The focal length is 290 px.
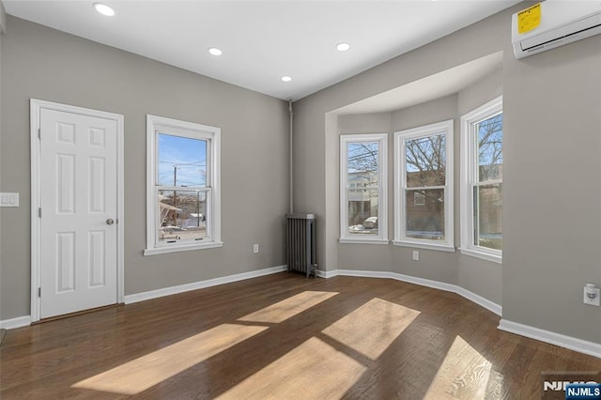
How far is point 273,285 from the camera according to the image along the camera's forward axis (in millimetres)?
4000

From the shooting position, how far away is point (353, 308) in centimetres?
311

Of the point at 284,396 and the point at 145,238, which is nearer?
the point at 284,396

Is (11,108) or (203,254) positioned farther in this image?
(203,254)

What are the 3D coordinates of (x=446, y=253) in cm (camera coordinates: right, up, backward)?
(192, -70, -381)

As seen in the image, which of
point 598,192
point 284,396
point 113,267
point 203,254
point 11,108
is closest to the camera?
point 284,396

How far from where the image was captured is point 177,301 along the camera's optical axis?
11.1ft

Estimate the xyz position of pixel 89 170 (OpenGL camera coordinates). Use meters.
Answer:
(-2.26, 0.32, -3.11)

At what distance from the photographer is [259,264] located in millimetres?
4605

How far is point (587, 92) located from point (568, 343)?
75.4 inches

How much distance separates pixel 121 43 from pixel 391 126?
12.0ft

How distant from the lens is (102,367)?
2.01 m

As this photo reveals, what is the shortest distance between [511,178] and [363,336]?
190 cm

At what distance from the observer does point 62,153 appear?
2.96 m

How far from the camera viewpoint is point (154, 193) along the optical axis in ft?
11.9

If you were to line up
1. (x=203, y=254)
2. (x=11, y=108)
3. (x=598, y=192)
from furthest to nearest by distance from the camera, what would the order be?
(x=203, y=254), (x=11, y=108), (x=598, y=192)

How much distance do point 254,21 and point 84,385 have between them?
10.5 ft

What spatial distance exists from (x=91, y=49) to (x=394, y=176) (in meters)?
4.09

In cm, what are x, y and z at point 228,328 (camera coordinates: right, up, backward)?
(-65, -117, -264)

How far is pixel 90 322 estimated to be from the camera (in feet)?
9.17

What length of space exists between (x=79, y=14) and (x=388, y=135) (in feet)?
12.9

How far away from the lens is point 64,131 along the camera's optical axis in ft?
9.77

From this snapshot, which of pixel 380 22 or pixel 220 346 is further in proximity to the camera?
pixel 380 22
